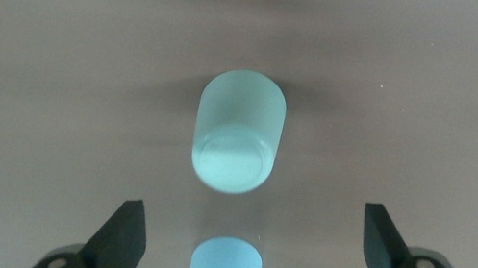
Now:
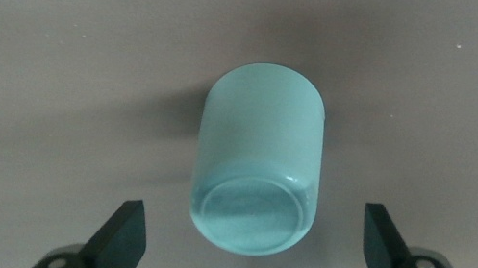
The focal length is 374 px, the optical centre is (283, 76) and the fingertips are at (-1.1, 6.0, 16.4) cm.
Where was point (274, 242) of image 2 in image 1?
[242, 182]
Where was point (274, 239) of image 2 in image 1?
[243, 179]
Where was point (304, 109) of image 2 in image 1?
[275, 106]
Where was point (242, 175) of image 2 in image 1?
[233, 134]
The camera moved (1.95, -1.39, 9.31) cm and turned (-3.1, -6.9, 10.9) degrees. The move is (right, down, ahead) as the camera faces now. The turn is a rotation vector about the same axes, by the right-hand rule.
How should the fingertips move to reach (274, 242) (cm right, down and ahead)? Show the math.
In image 1: (242, 182)
Lens distortion: small
Corrected for the turn = (242, 182) rotated by (3.1, 6.9, -10.9) degrees = (306, 162)
Shift in y = 162 - 242 = -80 px
Pixels from centre = 162 - 76 = 86 px
Depth = (focal length × move down - pixels from centre × move ahead) / shift = (374 × (-1.39) - 86 × 9.31) / (-80) = (-519.86 - 800.66) / (-80) = -1320.52 / (-80) = 16.5 cm
Right of the camera = (x - centre x) × depth / focal length = (274 - 283) × 16.5 / 374 = -0.4 cm
Down from the camera = (y - centre y) × depth / focal length = (242 - 76) × 16.5 / 374 = 7.3 cm
Offset = (right, down, depth) - fingertips = (-0.4, 7.3, 16.5) - (-1.1, 6.0, 16.4) = (0.7, 1.3, 0.1) cm
Between the fingers? maybe
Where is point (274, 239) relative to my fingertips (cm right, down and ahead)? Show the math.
In image 1: (243, 179)
Lens distortion: small
Corrected for the turn = (243, 179) rotated by (3.1, 6.9, -10.9) degrees = (306, 159)
Shift in y = 159 - 239 = -80 px
Pixels from centre = 159 - 76 = 83 px
Depth = (focal length × move down - pixels from centre × move ahead) / shift = (374 × (-1.39) - 83 × 9.31) / (-80) = (-519.86 - 772.73) / (-80) = -1292.59 / (-80) = 16.2 cm
Right of the camera = (x - centre x) × depth / focal length = (274 - 283) × 16.2 / 374 = -0.4 cm
Down from the camera = (y - centre y) × depth / focal length = (239 - 76) × 16.2 / 374 = 7.1 cm
Offset = (right, down, depth) - fingertips = (-0.4, 7.1, 16.2) - (-1.1, 6.0, 16.4) = (0.7, 1.1, -0.2) cm
Between the fingers? maybe
